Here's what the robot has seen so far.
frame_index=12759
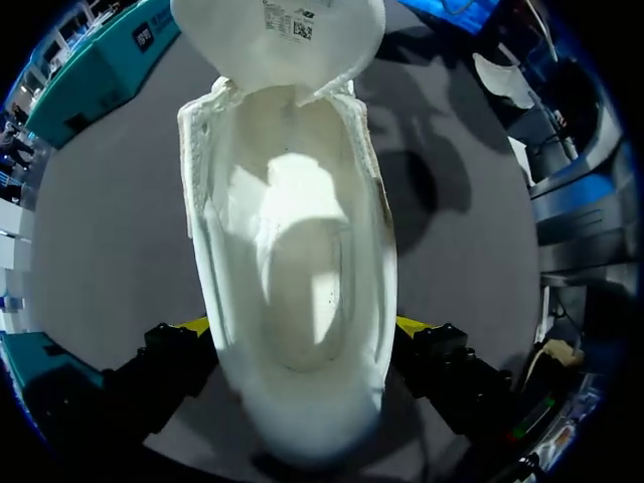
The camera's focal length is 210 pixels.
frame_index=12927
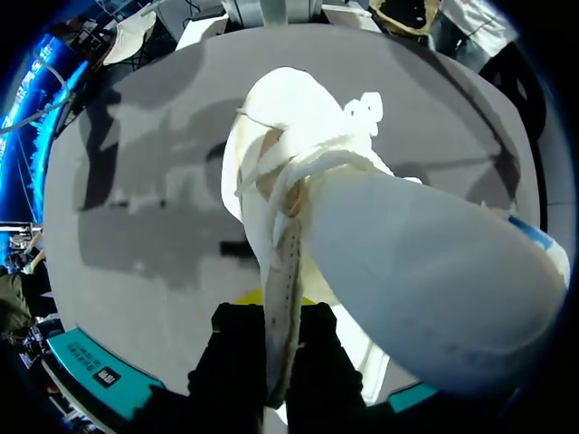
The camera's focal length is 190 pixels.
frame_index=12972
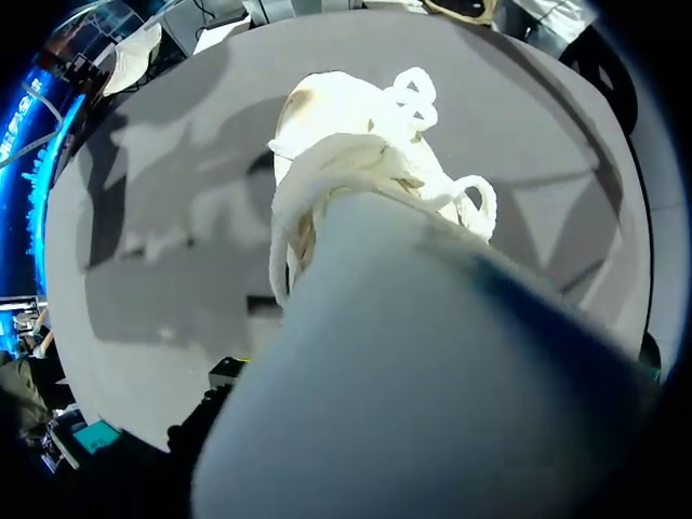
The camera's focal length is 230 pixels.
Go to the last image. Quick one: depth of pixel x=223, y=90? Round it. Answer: Approx. 7 in.
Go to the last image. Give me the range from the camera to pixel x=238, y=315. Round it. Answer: Approx. 6 in.
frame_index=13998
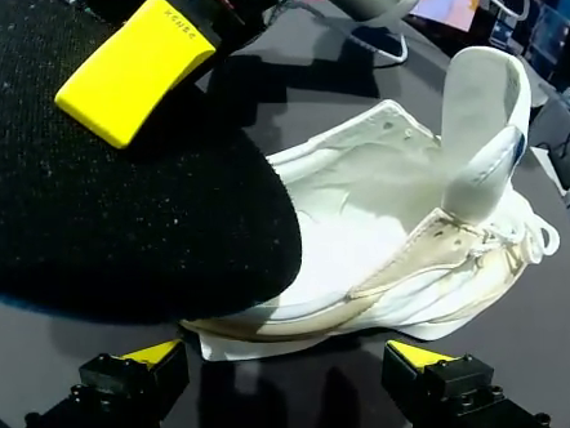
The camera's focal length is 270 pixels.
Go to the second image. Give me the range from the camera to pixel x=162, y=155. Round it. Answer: Approx. 8 in.
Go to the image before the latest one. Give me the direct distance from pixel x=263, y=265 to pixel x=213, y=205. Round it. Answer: Approx. 3 in.
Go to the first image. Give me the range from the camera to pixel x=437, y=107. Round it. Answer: Approx. 8 in.
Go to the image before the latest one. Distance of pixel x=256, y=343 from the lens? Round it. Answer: Approx. 6 in.
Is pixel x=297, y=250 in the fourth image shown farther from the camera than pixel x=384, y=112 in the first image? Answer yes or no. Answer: No.
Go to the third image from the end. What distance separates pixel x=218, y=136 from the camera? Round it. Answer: Approx. 8 in.
